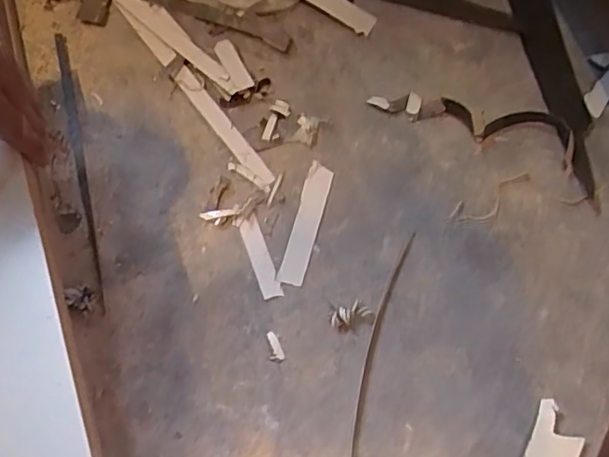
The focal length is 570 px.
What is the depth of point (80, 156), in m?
0.57
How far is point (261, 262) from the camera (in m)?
0.56
